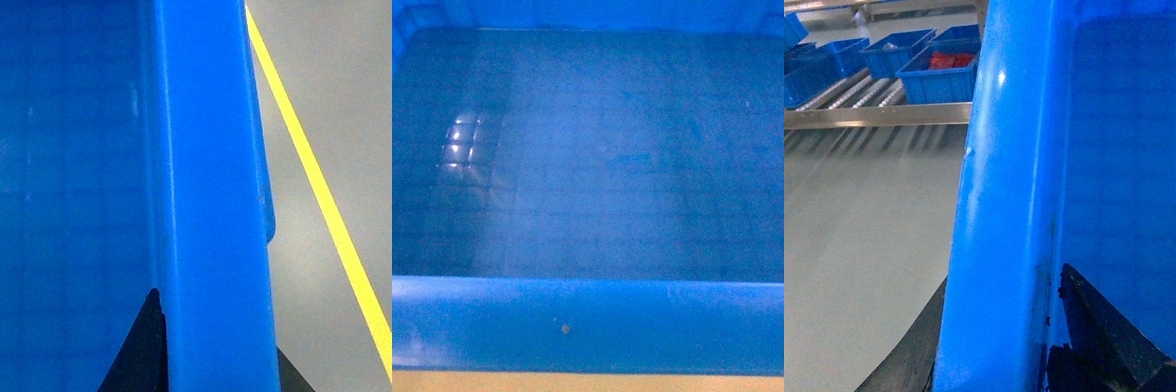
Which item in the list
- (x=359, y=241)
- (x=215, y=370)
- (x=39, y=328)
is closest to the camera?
(x=215, y=370)

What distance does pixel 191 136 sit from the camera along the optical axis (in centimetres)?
7.2

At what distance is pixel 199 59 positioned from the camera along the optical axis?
0.075m

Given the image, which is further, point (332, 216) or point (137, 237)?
point (332, 216)

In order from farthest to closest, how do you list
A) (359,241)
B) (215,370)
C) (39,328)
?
(359,241), (39,328), (215,370)

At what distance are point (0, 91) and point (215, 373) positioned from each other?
0.228 meters

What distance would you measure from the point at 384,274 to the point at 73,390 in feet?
4.189

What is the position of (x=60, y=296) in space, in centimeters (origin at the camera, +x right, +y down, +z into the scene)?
(-6.9, 5.2, 21.2)

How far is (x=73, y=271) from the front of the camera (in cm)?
21.6

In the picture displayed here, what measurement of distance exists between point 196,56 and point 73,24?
8.18 inches

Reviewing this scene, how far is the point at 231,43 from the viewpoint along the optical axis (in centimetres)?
7.7

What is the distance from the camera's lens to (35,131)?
0.771 ft

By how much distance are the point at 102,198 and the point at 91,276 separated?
42 millimetres

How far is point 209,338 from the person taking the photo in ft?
0.215

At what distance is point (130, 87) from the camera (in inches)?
9.73

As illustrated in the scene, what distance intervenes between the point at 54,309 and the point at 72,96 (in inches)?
4.73

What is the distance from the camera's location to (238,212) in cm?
6.9

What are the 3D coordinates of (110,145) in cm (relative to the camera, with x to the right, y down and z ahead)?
(-4.8, -2.9, 23.8)

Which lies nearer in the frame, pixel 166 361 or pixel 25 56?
pixel 166 361

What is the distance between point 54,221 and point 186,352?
0.574ft

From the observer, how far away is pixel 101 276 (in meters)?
0.218

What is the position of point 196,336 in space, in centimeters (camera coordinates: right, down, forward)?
(0.0, 2.2, 6.6)

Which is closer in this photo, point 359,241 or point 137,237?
point 137,237
